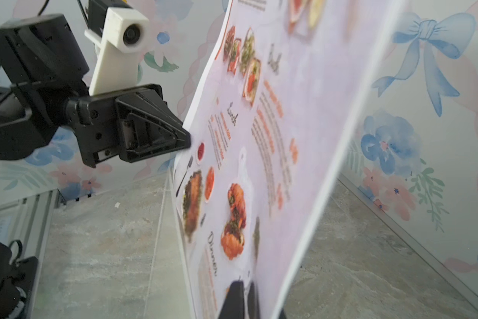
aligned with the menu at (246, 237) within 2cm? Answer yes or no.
yes
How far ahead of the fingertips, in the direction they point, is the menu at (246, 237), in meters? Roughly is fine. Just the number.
0.02
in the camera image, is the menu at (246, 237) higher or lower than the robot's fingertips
higher
